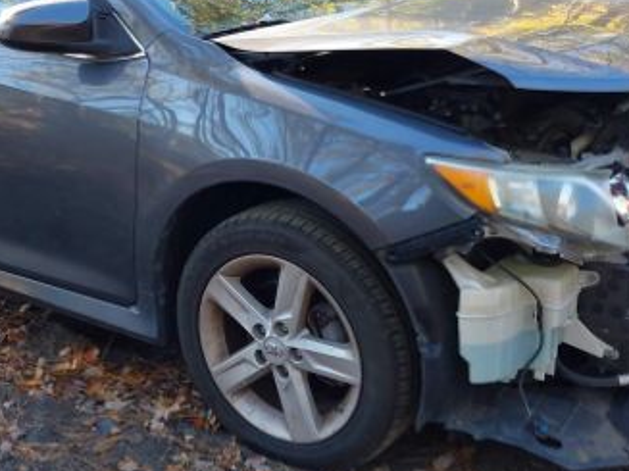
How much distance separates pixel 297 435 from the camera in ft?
9.61

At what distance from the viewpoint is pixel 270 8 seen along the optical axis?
3.32 metres

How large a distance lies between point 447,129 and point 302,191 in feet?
1.38

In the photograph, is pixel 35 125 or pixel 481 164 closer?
pixel 481 164

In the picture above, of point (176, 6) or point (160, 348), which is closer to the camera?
point (176, 6)

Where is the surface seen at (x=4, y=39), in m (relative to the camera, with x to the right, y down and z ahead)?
(-0.95, -0.60, 2.96)

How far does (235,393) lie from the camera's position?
3.03 metres

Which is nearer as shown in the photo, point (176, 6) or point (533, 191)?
point (533, 191)

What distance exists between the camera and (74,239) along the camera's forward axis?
125 inches

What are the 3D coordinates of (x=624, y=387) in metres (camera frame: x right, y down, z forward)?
(0.87, 0.42, 2.91)

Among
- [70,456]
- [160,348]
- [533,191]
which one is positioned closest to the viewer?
[533,191]

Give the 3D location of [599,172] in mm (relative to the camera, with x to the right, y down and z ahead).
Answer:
(732, -167, 2621)

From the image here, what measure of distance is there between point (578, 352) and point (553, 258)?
32 centimetres

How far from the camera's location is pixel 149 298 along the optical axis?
3.10 meters

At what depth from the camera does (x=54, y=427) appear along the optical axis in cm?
316

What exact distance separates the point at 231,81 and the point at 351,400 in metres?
0.96

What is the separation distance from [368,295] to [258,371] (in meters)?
0.51

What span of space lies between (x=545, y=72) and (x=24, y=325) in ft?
7.33

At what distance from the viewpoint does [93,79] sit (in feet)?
9.92

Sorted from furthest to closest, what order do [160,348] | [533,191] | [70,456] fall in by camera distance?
1. [160,348]
2. [70,456]
3. [533,191]

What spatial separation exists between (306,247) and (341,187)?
0.19 m

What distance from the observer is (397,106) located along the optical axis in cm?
281

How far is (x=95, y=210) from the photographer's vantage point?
3.10 m
